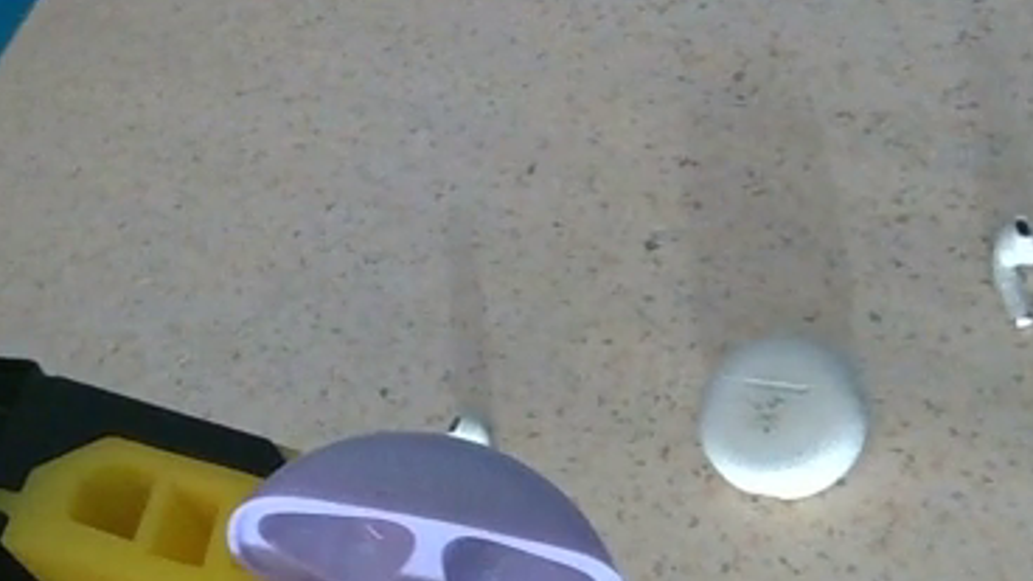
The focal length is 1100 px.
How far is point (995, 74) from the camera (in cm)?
36.0
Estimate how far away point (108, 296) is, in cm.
53.0
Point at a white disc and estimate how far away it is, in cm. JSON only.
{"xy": [781, 419], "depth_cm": 32.5}
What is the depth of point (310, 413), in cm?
43.9
